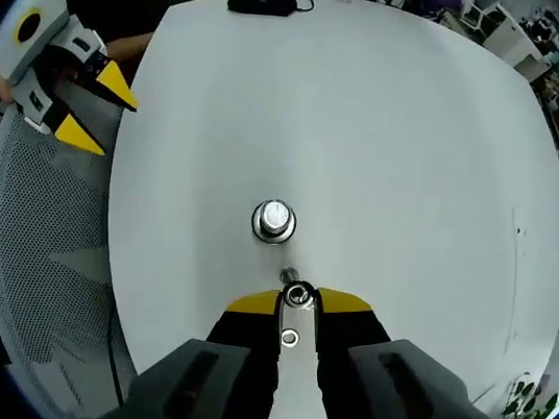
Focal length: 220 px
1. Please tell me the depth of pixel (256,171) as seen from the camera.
It's 201 mm away.
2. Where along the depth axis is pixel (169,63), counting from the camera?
The camera is 219 mm from pixel (169,63).
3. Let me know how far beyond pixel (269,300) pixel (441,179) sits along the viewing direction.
115 mm, approximately.
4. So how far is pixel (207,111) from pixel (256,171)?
Around 89 mm.
